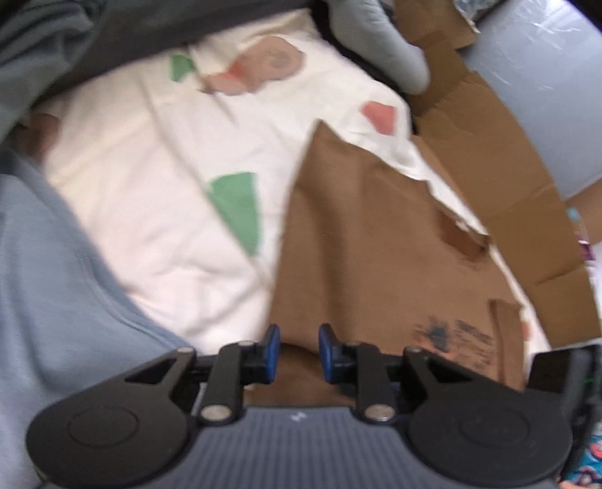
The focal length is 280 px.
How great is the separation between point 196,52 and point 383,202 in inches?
12.00

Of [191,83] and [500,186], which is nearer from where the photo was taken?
[191,83]

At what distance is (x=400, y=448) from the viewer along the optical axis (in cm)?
4.7

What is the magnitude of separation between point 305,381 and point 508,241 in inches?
24.47

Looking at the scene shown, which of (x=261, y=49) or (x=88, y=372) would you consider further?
(x=261, y=49)

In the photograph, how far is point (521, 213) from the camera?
0.48 meters

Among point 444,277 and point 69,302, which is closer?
point 69,302

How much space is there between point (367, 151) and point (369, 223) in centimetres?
10.1

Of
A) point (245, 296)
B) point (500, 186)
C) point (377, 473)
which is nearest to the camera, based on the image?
point (377, 473)

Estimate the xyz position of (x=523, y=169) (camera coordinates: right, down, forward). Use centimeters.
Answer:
(49.1, -21.5, 43.4)

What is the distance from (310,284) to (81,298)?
0.16 m

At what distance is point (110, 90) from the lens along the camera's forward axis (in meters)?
0.20

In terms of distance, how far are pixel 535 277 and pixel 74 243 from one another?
2.735ft

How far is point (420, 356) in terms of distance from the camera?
0.09 m

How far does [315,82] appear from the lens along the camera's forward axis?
11.68 inches

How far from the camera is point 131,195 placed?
188 millimetres

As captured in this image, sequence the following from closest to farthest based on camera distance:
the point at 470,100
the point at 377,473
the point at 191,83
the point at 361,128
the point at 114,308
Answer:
the point at 377,473
the point at 114,308
the point at 191,83
the point at 361,128
the point at 470,100

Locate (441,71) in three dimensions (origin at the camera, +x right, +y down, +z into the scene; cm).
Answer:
(30.8, -41.8, 42.8)

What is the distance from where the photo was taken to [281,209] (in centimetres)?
24.2

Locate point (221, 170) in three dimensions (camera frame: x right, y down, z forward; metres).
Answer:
(-0.065, -0.083, 0.225)

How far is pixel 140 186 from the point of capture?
7.62 inches

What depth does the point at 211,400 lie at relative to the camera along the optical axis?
6.4 centimetres

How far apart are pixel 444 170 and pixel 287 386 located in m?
0.59
